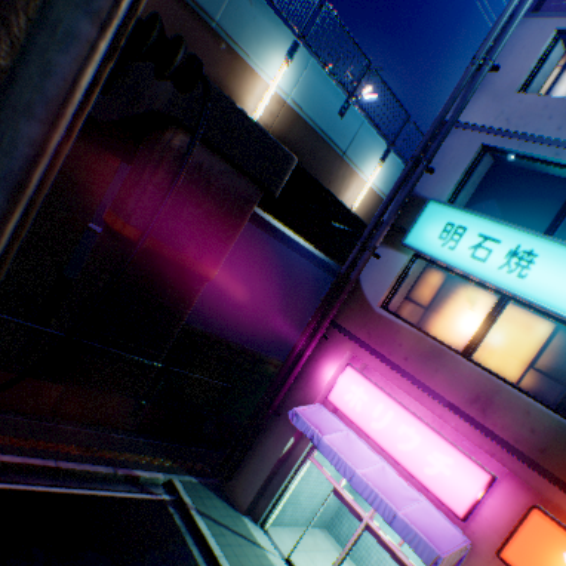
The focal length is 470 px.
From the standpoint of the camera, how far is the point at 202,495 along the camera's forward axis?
40.0 feet

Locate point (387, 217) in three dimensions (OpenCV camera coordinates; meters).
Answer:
(2.75, -1.63, 12.53)

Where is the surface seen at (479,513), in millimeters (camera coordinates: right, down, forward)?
(3889, 4551, 8544)

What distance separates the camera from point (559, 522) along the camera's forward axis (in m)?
7.44

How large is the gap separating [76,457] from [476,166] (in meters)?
12.0

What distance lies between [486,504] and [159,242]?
10.5 metres

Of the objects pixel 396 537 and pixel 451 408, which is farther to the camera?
pixel 396 537

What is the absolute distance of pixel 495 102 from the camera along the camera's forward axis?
39.7 ft

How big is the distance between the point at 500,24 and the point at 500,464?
35.1 feet

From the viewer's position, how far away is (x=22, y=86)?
74 cm

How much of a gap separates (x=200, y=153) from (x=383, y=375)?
24.9 ft

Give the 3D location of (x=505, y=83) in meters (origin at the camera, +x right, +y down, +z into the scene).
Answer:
(5.49, -4.76, 12.11)

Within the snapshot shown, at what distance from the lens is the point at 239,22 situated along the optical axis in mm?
13608

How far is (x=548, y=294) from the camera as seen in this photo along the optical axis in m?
9.11

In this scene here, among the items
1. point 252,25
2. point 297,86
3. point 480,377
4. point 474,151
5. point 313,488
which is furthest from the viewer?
point 297,86

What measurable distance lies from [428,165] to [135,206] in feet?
25.1

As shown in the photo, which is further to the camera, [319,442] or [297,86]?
[297,86]

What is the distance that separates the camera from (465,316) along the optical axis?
10907 mm

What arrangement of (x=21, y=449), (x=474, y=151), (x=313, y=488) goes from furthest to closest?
(x=313, y=488), (x=474, y=151), (x=21, y=449)

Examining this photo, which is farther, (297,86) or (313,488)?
(297,86)

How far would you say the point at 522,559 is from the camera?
298 inches

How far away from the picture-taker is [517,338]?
32.3ft

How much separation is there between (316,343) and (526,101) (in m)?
7.63
